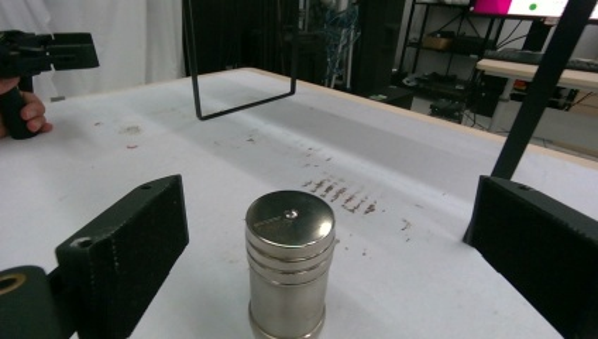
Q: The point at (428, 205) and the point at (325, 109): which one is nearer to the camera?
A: point at (428, 205)
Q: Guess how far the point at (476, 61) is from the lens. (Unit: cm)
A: 281
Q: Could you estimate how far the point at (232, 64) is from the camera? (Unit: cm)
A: 213
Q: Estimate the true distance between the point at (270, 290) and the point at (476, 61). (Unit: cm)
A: 331
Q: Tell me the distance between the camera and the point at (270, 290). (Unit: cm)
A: 14
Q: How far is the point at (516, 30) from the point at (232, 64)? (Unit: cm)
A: 237
